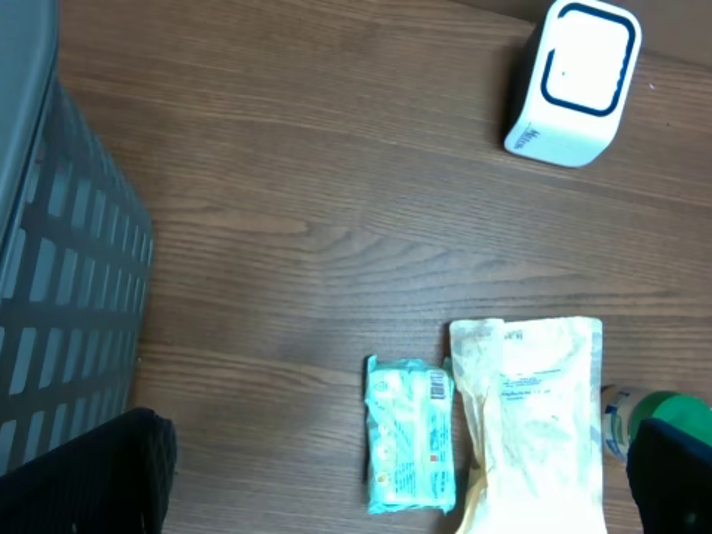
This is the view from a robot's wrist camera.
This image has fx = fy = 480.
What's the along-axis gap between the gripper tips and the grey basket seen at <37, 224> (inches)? Approximately 4.0 in.
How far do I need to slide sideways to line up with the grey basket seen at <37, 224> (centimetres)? Left by 13.8 cm.
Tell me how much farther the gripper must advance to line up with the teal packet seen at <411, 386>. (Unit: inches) Approximately 9.7 in.
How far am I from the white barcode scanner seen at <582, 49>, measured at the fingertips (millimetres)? Approximately 420 mm.
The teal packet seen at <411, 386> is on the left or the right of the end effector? Right.
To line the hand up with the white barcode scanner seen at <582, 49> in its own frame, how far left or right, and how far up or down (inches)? Right by 6.2 in, then up by 2.4 in.
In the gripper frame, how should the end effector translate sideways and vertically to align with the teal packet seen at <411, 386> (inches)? Right by 0.4 in, then down by 7.6 in.
